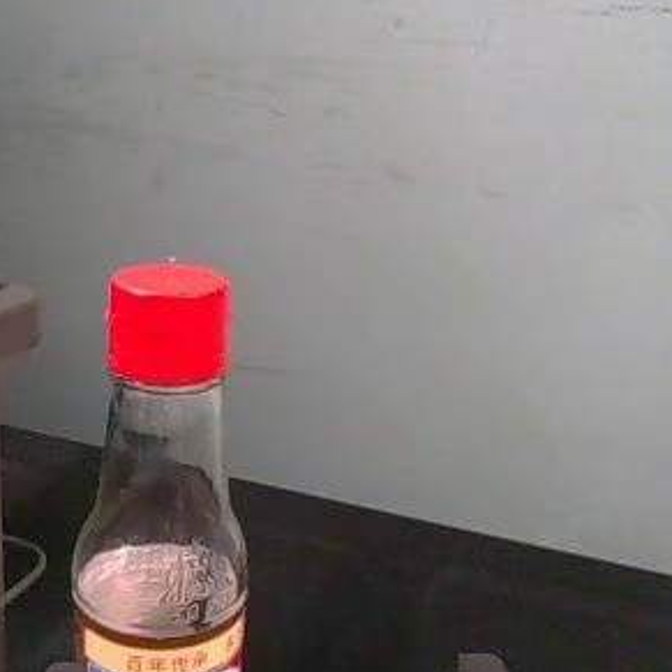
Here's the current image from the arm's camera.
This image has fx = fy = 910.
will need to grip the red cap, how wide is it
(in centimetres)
2.9
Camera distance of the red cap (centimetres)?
20.6
